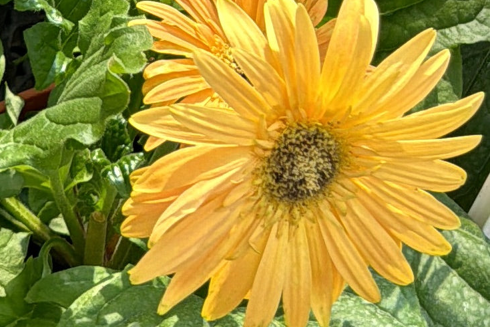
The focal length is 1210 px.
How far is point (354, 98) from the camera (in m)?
0.303
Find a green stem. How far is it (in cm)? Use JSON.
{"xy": [67, 212], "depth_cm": 37.7}
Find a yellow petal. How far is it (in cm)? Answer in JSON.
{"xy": [297, 283], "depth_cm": 31.8}
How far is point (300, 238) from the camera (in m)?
0.324
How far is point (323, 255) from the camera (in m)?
0.322
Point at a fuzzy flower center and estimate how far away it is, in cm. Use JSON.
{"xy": [300, 164], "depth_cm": 31.9}
